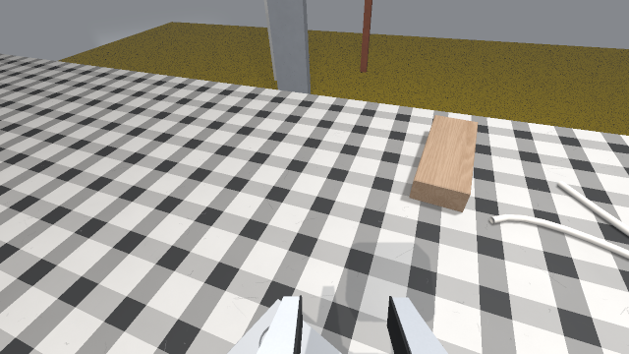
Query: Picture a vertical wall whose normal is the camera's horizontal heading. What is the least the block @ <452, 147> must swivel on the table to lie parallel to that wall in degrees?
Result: Approximately 64 degrees.
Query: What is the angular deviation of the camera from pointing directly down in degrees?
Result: Approximately 50 degrees.
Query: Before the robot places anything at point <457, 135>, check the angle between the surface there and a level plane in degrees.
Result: Approximately 0 degrees.
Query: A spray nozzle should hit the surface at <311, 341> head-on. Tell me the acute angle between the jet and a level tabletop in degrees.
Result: Approximately 90 degrees.
